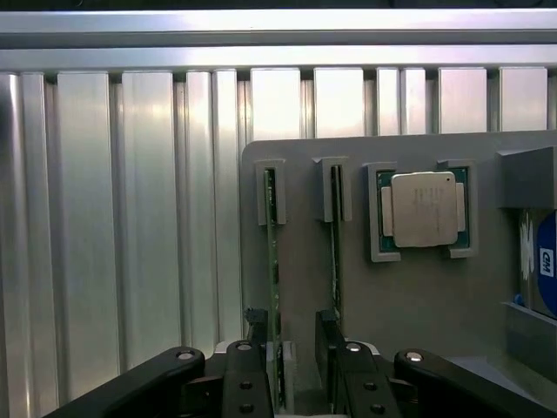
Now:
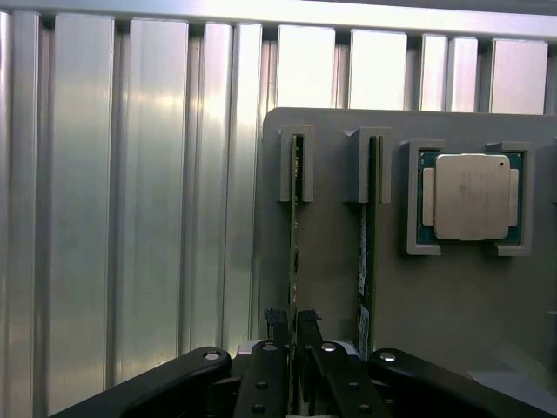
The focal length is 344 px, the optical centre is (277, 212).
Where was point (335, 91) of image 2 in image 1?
[303, 122]
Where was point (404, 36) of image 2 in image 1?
[360, 70]
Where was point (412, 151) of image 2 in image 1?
[370, 174]
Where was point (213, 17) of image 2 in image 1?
[193, 66]
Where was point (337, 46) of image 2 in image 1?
[303, 81]
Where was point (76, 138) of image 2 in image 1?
[81, 175]
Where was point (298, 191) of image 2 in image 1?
[273, 215]
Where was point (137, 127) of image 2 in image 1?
[134, 162]
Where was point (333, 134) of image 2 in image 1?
[303, 160]
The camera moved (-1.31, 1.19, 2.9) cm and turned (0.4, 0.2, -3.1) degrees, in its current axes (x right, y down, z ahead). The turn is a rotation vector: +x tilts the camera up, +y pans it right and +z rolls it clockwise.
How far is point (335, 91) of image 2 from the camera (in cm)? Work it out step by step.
Same point in image 1: (303, 122)
Lens distortion: small
Corrected for the turn = (303, 122) rotated by (-0.4, -0.2, 3.1) degrees = (307, 126)
Parallax in y = 126 - 91 = 35 px
Pixels from centre = 126 - 212 = -86 px
Depth = (focal length * move down - pixels from centre * move ahead) / parallax = (344 * 1.19 - (-86) * 2.9) / 35 = (409.36 - (-249.4)) / 35 = 658.76 / 35 = 18.8 cm
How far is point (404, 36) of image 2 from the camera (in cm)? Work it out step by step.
Same point in image 1: (360, 70)
Lens distortion: small
Corrected for the turn = (360, 70) rotated by (-0.4, -0.2, 3.1) degrees = (366, 78)
Parallax in y = 78 - 36 = 42 px
Pixels from centre = 78 - 212 = -134 px
Depth = (focal length * move down - pixels from centre * move ahead) / parallax = (344 * 1.19 - (-134) * 2.9) / 42 = (409.36 - (-388.6)) / 42 = 797.96 / 42 = 19.0 cm
